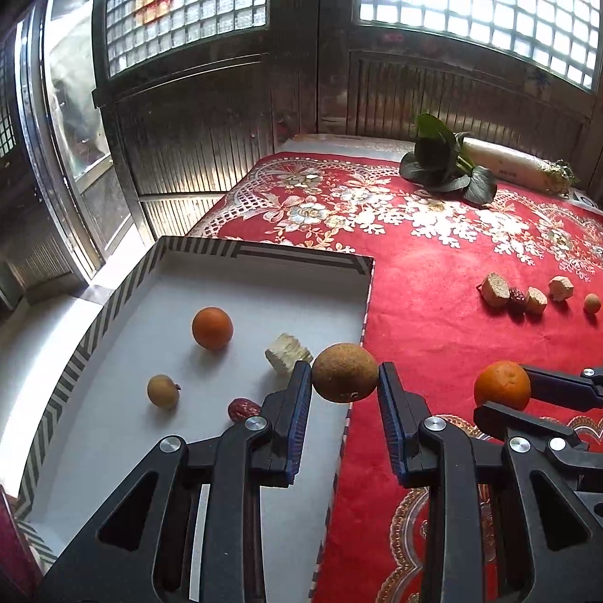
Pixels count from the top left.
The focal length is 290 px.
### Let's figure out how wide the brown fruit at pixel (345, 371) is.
From the image, the width of the brown fruit at pixel (345, 371) is estimated at 2.7 centimeters.

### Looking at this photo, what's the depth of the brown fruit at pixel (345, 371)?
The camera's distance to the brown fruit at pixel (345, 371) comes out to 11.0 centimeters.

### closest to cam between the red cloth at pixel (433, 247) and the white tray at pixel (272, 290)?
The red cloth at pixel (433, 247) and the white tray at pixel (272, 290) differ in depth, and the closer of them is the white tray.

